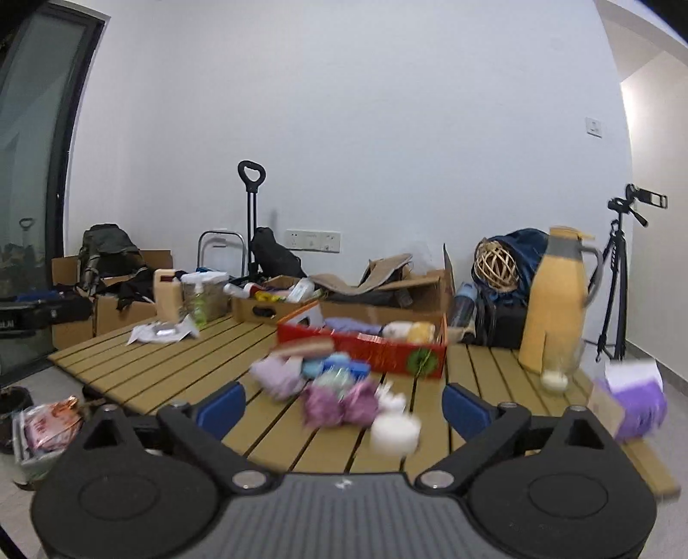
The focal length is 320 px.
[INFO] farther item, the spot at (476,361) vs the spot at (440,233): The spot at (440,233).
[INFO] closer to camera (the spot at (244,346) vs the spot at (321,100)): The spot at (244,346).
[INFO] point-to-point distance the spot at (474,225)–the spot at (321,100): 87.5 centimetres.
